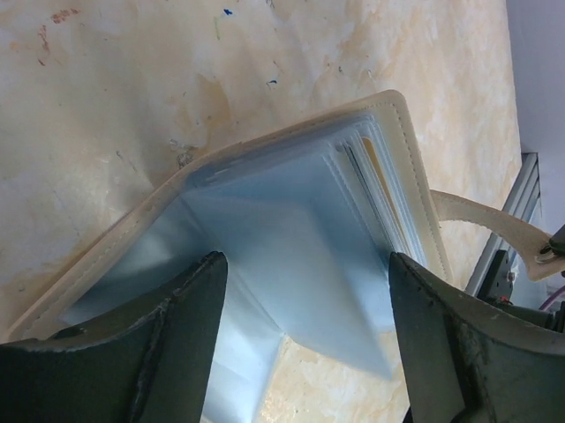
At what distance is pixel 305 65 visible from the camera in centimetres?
18.9

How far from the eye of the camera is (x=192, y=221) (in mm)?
140

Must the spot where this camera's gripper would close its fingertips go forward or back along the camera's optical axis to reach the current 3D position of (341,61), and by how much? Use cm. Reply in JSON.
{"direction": "forward", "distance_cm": 6.0}

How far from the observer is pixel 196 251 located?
143mm

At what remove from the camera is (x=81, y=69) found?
0.391ft

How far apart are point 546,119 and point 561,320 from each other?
325 millimetres

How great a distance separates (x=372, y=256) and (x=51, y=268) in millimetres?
102

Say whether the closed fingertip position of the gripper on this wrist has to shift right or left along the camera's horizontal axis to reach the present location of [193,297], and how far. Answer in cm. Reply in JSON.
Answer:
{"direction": "left", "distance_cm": 3.4}

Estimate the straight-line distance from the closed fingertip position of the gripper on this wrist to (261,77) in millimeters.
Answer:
84

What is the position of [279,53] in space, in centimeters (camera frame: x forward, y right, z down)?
(17.6, -0.1, -7.3)

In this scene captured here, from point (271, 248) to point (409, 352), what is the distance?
0.188 ft

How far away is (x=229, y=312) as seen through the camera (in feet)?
0.511

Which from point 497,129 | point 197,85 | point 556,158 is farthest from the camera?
point 556,158

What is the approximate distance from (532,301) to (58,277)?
62.5 cm

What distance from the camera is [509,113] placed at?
1.488 feet

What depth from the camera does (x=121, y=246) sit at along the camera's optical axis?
0.130 m

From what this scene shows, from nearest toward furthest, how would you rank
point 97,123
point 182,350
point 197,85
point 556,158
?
point 182,350 → point 97,123 → point 197,85 → point 556,158

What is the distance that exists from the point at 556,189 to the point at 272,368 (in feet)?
1.985

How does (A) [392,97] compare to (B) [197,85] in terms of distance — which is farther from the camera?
(B) [197,85]

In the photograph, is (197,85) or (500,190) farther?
(500,190)

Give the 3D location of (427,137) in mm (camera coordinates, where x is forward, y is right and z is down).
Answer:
(292, 114, -58)

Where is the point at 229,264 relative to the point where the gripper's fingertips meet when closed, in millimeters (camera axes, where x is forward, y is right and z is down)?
(2, -30, 1)

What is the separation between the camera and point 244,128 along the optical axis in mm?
165

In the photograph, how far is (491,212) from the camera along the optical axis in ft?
0.424

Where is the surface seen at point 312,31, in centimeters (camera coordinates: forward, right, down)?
(19.1, 1.5, -9.1)

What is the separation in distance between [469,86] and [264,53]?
263 mm

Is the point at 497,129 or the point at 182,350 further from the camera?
the point at 497,129
